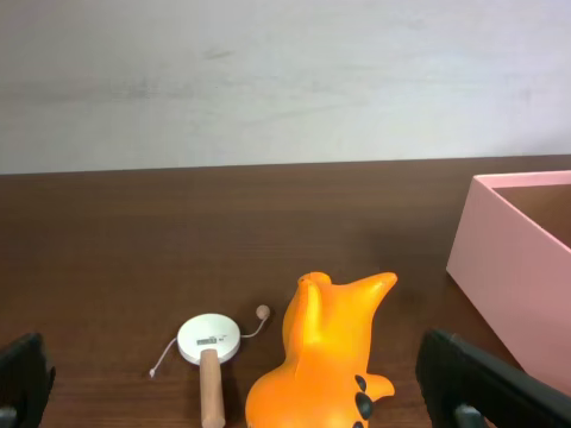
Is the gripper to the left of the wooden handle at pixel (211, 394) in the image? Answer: no
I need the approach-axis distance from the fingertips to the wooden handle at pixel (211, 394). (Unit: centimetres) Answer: 11cm
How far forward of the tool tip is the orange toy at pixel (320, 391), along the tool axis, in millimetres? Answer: 73mm
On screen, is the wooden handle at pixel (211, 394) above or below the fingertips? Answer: below
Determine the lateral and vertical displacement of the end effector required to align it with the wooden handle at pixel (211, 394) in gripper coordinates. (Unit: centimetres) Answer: left 2cm, down 15cm
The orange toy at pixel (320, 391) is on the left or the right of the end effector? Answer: right
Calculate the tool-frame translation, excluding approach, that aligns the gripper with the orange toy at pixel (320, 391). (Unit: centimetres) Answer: right 5cm, down 10cm
